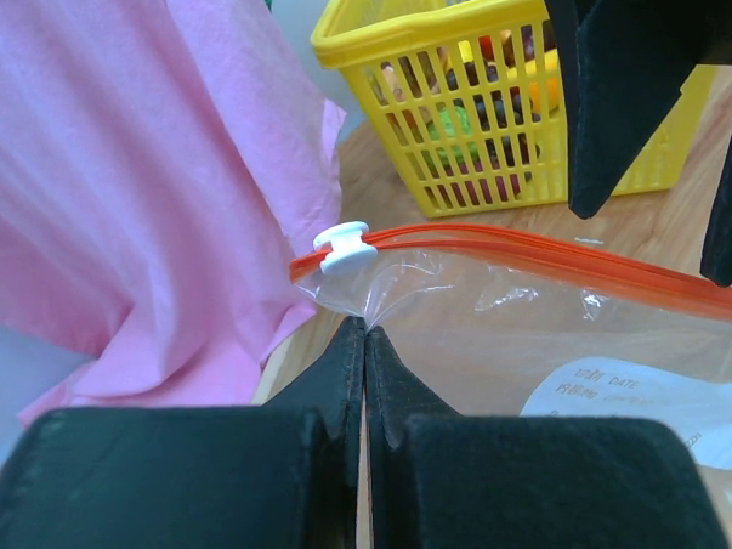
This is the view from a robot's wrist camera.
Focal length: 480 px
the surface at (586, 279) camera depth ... 15.0 centimetres.
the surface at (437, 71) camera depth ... 37.4 centimetres.
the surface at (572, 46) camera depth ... 17.5 centimetres.
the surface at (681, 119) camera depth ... 38.4 centimetres.
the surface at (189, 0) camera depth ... 24.6 centimetres.
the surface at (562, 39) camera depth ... 17.9 centimetres.
